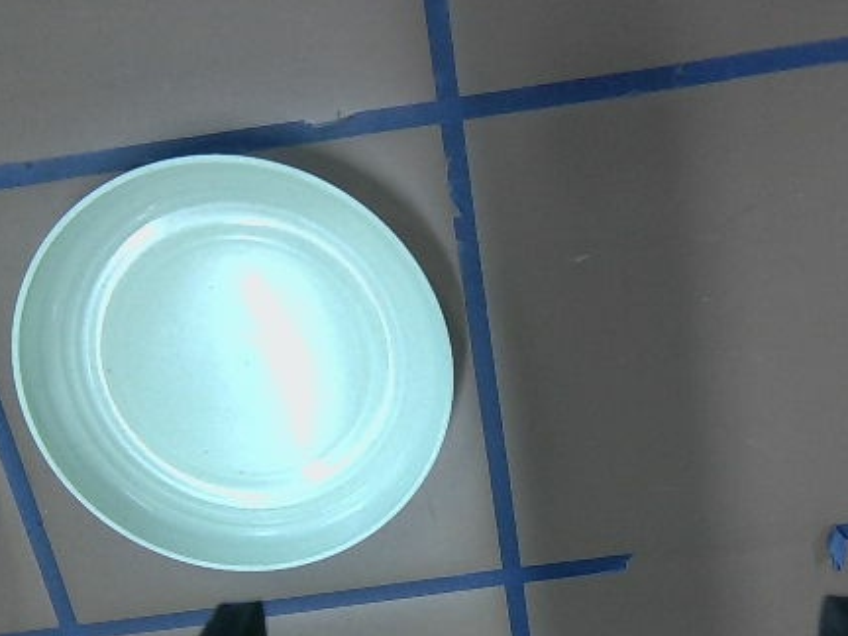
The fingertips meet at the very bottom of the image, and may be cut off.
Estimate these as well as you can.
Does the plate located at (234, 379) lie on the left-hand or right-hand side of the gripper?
left
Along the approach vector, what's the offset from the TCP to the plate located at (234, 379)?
27.5 centimeters
